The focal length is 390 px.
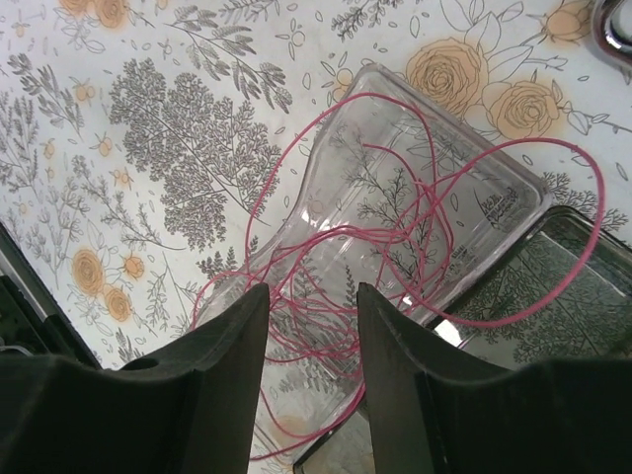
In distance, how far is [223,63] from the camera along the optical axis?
240mm

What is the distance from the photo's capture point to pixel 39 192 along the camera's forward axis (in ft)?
1.09

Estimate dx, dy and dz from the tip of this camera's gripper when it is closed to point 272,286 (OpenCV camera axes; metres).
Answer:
(-0.027, 0.010, 0.097)

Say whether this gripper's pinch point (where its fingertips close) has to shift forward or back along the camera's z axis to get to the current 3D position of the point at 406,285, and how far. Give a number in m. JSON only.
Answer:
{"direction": "forward", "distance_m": 0.060}

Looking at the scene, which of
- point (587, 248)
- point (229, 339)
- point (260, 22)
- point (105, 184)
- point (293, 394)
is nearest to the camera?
point (229, 339)

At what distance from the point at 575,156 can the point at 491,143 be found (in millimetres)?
36

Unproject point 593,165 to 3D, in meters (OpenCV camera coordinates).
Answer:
(0.122, -0.033, 0.169)

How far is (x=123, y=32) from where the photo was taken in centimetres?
27.0

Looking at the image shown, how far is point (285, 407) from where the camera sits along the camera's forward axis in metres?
0.26

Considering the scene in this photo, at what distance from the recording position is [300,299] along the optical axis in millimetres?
239

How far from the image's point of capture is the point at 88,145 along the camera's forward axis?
300mm

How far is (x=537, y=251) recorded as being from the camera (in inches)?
7.14

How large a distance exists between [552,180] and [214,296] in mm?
210

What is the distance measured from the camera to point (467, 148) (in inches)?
7.42

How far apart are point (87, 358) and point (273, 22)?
1.021ft

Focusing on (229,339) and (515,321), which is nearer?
(229,339)

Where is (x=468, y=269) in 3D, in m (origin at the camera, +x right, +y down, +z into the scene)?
(0.077, 0.014, 0.195)

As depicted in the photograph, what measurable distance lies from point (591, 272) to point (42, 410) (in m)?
0.20

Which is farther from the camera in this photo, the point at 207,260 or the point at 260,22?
the point at 207,260

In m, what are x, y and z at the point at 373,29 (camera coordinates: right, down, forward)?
(0.030, -0.110, 0.200)

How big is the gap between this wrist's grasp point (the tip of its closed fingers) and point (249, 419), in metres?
0.06

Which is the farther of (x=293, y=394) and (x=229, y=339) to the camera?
(x=293, y=394)

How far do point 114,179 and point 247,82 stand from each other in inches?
5.34

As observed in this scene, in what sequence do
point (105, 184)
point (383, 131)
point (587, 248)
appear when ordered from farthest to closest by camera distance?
point (105, 184), point (383, 131), point (587, 248)

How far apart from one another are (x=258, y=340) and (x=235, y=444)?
0.114ft

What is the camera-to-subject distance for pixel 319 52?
0.21m

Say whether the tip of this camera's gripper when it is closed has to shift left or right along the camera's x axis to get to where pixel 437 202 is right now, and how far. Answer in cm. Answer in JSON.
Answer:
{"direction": "right", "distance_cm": 6.3}
